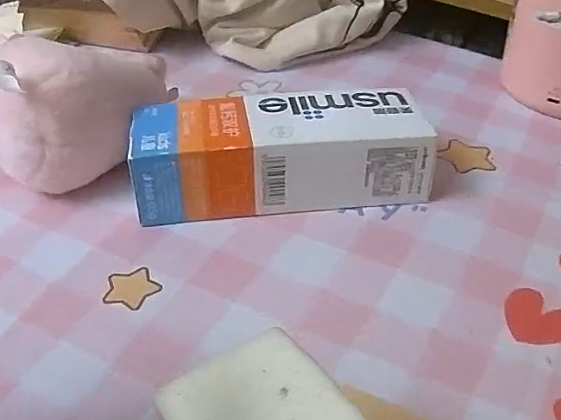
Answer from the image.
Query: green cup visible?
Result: Nope.
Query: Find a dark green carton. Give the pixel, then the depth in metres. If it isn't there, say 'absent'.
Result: absent
Query: wondering how long the toothpaste box at (281, 157) is
Report lengths in metres. If it isn't there, say 'absent'.
Result: 0.144 meters.
